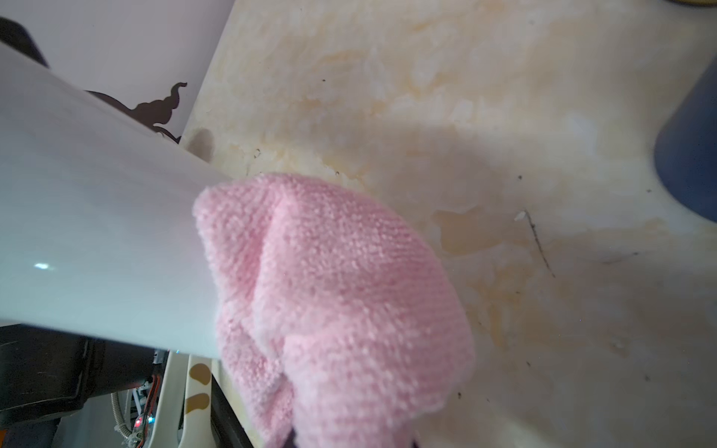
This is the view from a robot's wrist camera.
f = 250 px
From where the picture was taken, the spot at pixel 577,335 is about 0.119 m away.
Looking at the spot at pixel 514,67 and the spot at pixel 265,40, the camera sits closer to the spot at pixel 514,67.
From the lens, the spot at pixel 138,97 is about 0.488 m away.
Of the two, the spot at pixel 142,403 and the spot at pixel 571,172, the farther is the spot at pixel 142,403.
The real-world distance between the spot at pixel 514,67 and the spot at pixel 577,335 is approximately 0.150 m.
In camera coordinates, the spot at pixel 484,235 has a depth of 0.152 m.
